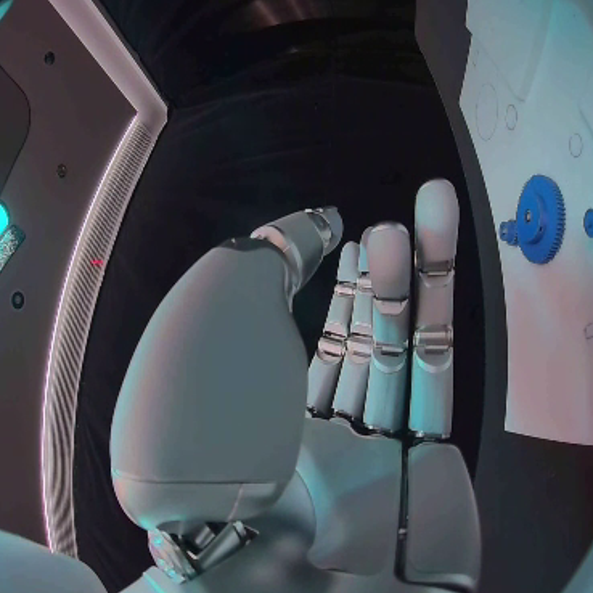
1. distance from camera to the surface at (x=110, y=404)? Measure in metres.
0.869
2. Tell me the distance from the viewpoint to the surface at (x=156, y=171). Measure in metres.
1.139
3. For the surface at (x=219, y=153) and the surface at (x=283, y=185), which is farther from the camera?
surface at (x=219, y=153)
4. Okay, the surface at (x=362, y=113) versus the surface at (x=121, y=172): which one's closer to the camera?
surface at (x=362, y=113)
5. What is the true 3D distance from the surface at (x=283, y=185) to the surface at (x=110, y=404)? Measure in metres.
1.265
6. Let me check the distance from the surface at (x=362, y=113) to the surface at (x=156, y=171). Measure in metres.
1.231
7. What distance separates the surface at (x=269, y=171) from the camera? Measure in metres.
0.879
